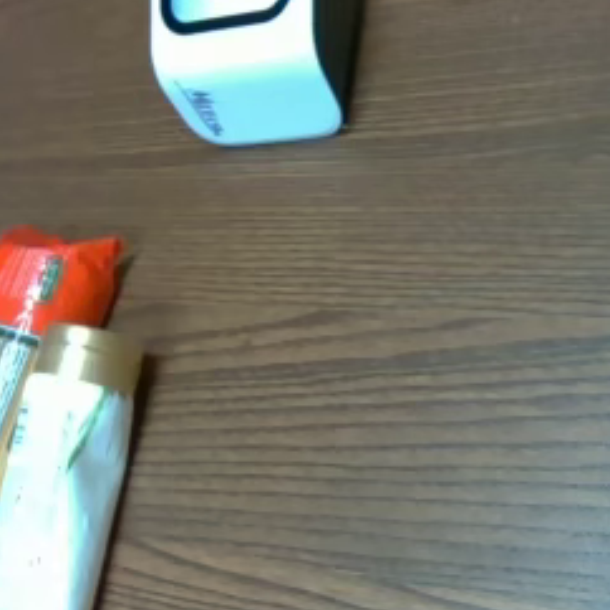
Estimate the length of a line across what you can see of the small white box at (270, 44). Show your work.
Real span ≈ 10.0 cm
Endpoints: (152, 44), (354, 44)
Apparent span = 354 - 152 = 202 px
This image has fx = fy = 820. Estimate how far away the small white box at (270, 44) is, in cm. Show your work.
Distance = focal length * real span / apparent span = 820 * 10.0 / 202 = 40.6 cm
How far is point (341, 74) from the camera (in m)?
0.42
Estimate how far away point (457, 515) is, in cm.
34.5
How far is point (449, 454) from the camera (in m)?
0.35
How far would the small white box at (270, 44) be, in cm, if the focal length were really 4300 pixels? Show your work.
Distance = focal length * real span / apparent span = 4300 * 10.0 / 202 = 212.9 cm
